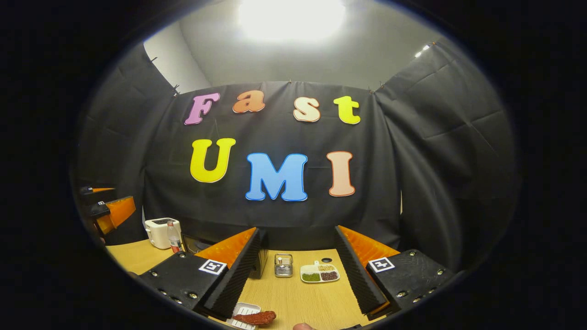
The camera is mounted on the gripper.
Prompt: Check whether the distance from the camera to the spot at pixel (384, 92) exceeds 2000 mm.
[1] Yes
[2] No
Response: 2

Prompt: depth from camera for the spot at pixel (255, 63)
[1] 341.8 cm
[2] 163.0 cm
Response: 2

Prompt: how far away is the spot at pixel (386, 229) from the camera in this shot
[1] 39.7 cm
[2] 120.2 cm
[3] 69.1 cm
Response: 3

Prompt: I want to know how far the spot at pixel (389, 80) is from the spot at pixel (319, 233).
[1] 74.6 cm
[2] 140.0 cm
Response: 2

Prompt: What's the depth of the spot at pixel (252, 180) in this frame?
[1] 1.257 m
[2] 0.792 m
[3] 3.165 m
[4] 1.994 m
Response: 2

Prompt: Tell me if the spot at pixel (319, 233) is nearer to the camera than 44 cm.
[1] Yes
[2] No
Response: 2

